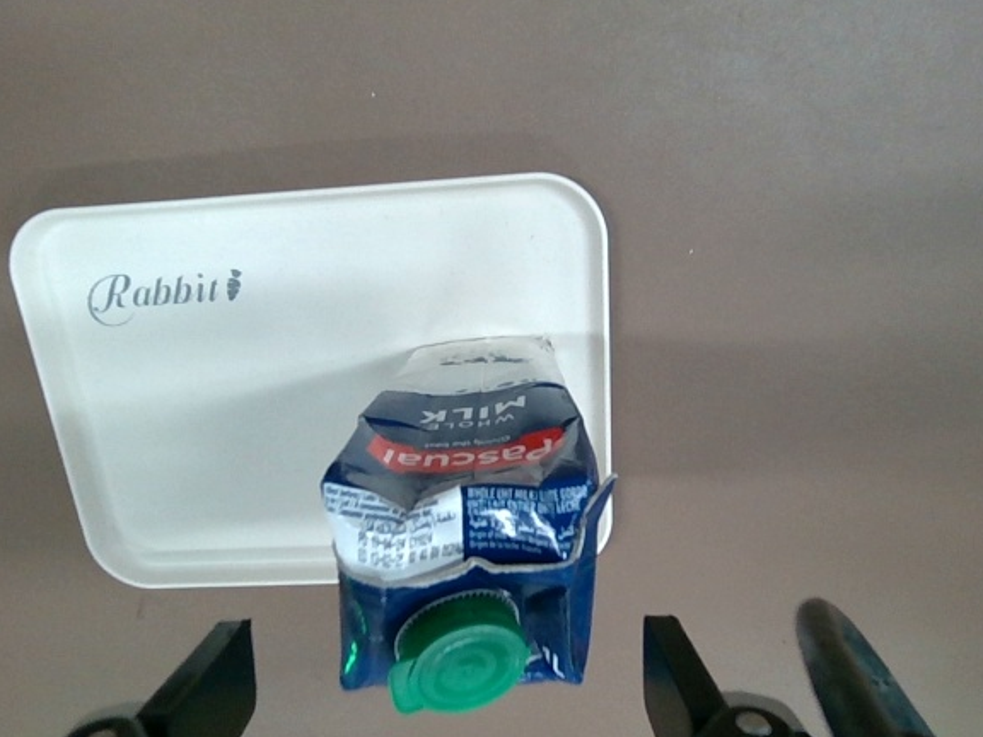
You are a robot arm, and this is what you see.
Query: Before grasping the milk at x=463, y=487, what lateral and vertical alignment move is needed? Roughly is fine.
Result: 3 mm right, 30 mm up
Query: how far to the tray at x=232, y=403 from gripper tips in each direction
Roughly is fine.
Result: 128 mm left, 29 mm up, 199 mm forward
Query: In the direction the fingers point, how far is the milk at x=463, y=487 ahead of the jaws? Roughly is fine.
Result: About 24 mm
